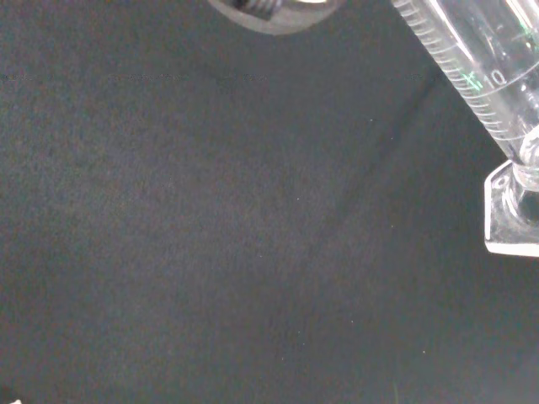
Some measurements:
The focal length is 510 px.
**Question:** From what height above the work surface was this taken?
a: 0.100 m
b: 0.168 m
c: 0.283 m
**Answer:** c

